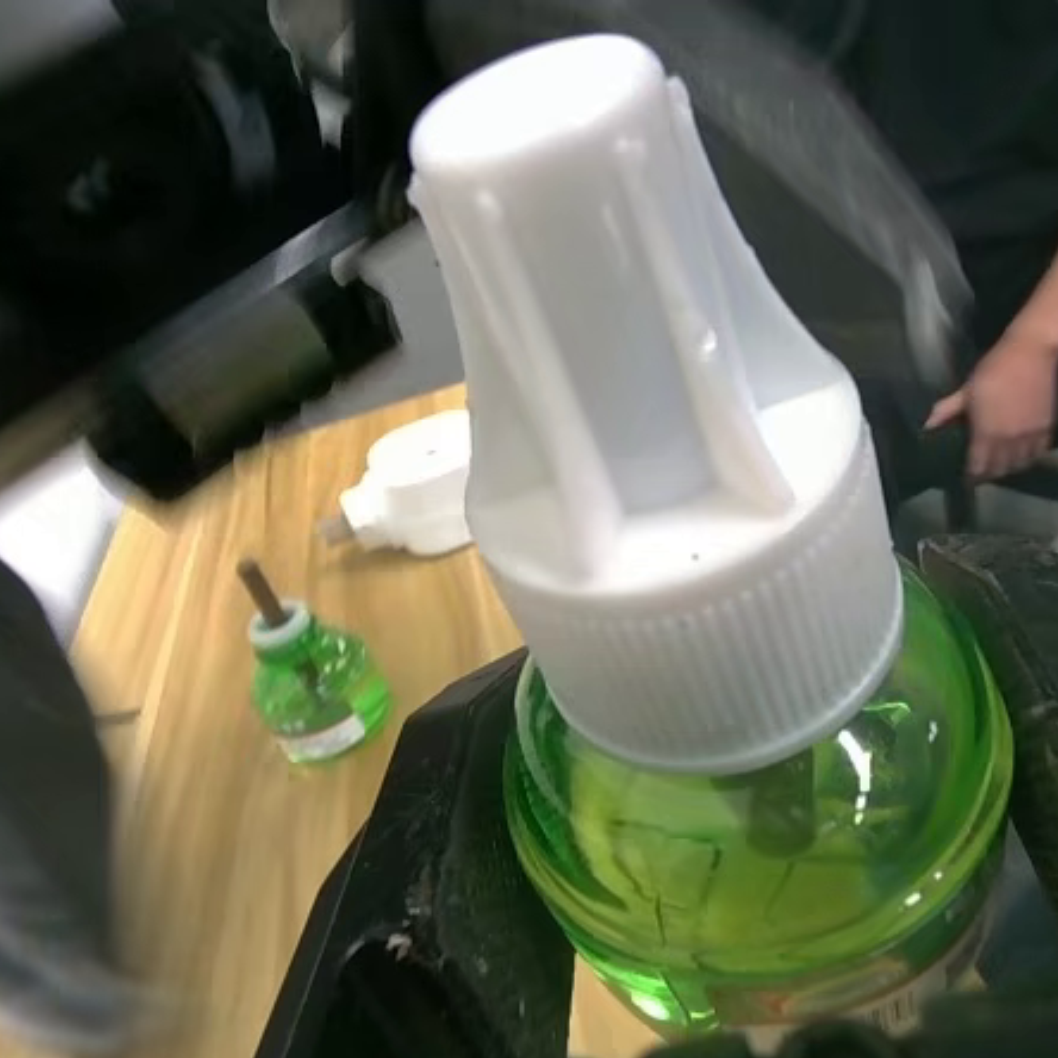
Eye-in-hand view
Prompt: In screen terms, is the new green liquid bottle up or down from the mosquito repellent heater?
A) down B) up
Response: A

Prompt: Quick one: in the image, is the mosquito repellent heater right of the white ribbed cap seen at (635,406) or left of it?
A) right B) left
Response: B

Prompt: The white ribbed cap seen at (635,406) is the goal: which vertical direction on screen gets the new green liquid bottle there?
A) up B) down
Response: A

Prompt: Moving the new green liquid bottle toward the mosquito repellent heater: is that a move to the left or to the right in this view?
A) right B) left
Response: B

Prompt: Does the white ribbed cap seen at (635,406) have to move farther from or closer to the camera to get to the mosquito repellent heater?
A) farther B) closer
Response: A

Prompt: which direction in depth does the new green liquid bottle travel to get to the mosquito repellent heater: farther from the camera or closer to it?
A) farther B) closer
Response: A

